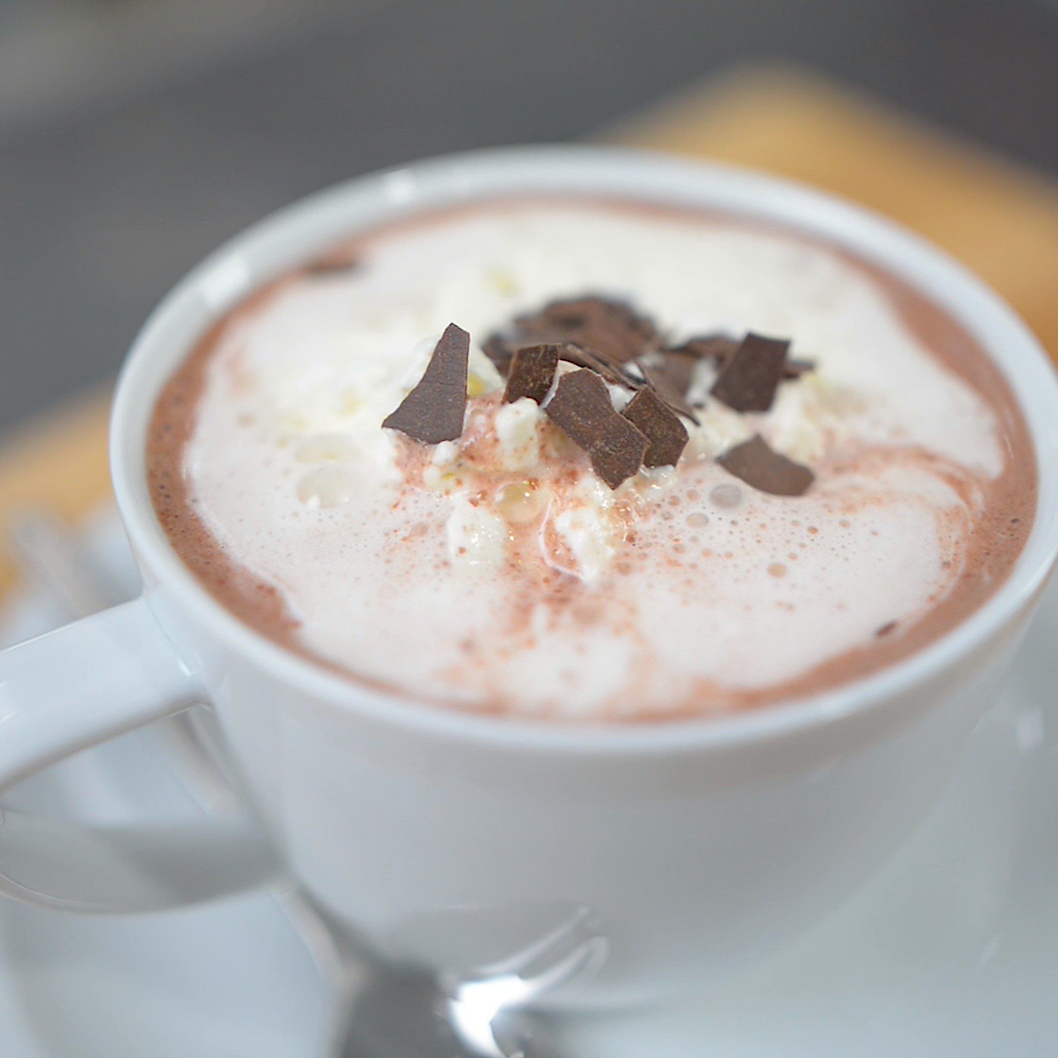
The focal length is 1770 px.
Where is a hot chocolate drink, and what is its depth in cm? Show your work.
Location: (591, 464)
Edge pixels: (154, 451), (1029, 476)
Apparent size = √((1029 - 154)² + (476 - 451)²) = 875 px
Actual size ≈ 8.8 cm
Depth = focal length · actual size / apparent size = 1770 · 8.8 / 875 = 17.8 cm
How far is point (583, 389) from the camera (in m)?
0.175
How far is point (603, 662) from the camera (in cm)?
16.0
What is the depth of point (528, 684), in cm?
15.8
